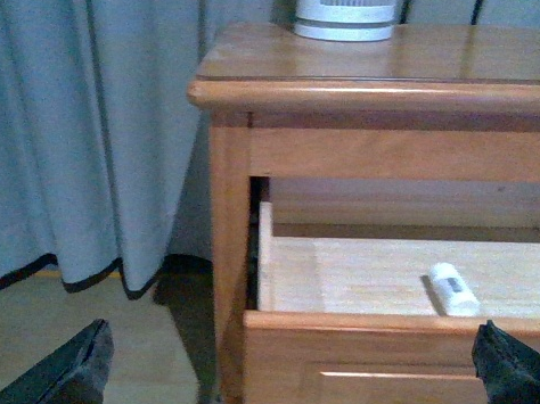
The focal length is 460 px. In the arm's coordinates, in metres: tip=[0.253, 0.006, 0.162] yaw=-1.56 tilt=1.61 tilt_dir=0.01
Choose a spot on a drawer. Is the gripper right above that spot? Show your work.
Drawer: at (420, 363)
Where the gripper would land: below the image
Offset right in the image ≈ 0.109 m
Offset up in the image ≈ 0.153 m
Image right, in the arm's axes = (cos(yaw), sin(yaw)) = (cos(-1.56), sin(-1.56)) = (0.011, -1.000)
Image up, in the arm's axes = (-sin(yaw), cos(yaw)) = (1.000, 0.011)
Move = offset right × image right + offset up × image up = 0.109 × (0.011, -1.000) + 0.153 × (1.000, 0.011) = (0.154, -0.107) m
Target = tip + move = (0.253, 0.006) + (0.154, -0.107) = (0.407, -0.101) m
Distance to move = √(0.154² + (-0.107)²) = 0.188 m
Lined up (within 0.02 m)? 0.188 ≥ 0.02, so no
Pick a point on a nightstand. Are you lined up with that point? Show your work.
Nightstand: at (229, 227)
Where the gripper would land: below the image
Offset right in the image ≈ -0.026 m
Offset up in the image ≈ 0.297 m
Image right, in the arm's axes = (cos(yaw), sin(yaw)) = (cos(-1.56), sin(-1.56)) = (0.011, -1.000)
Image up, in the arm's axes = (-sin(yaw), cos(yaw)) = (1.000, 0.011)
Move = offset right × image right + offset up × image up = -0.026 × (0.011, -1.000) + 0.297 × (1.000, 0.011) = (0.297, 0.029) m
Target = tip + move = (0.253, 0.006) + (0.297, 0.029) = (0.550, 0.035) m
Distance to move = √(0.297² + 0.029²) = 0.298 m
Lined up (within 0.02 m)? 0.298 ≥ 0.02, so no
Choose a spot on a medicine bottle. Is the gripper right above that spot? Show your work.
Medicine bottle: at (451, 289)
Where the gripper would land: below the image
Offset right in the image ≈ 0.177 m
Offset up in the image ≈ 0.265 m
Image right, in the arm's axes = (cos(yaw), sin(yaw)) = (cos(-1.56), sin(-1.56)) = (0.011, -1.000)
Image up, in the arm's axes = (-sin(yaw), cos(yaw)) = (1.000, 0.011)
Move = offset right × image right + offset up × image up = 0.177 × (0.011, -1.000) + 0.265 × (1.000, 0.011) = (0.267, -0.174) m
Target = tip + move = (0.253, 0.006) + (0.267, -0.174) = (0.520, -0.168) m
Distance to move = √(0.267² + (-0.174)²) = 0.319 m
Lined up (within 0.02 m)? 0.319 ≥ 0.02, so no
